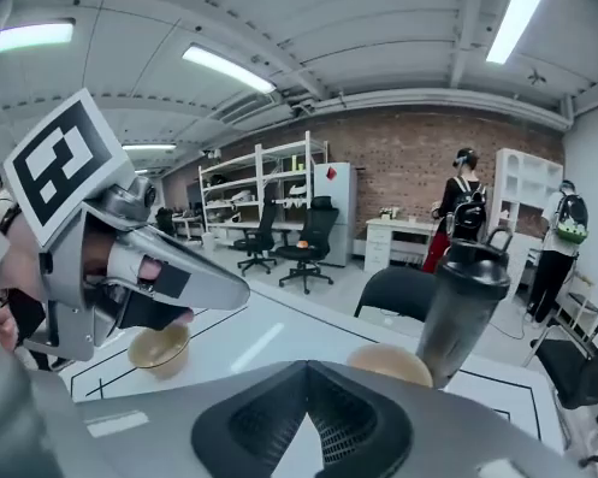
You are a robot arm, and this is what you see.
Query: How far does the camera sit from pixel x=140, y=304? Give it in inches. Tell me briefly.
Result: In camera coordinates, pixel x=140, y=304 has a depth of 4.0 inches.
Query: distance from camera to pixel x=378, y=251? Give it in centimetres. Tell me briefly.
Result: In this image, the depth of pixel x=378, y=251 is roughly 240.5 centimetres.
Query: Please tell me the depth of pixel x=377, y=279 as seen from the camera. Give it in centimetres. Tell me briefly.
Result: Pixel x=377, y=279 sits 69.3 centimetres from the camera.
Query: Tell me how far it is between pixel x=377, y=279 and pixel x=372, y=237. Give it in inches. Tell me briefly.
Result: From pixel x=377, y=279 to pixel x=372, y=237 it is 73.8 inches.
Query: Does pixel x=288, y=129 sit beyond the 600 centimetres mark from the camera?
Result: no
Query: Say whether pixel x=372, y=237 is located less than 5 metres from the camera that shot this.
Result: yes
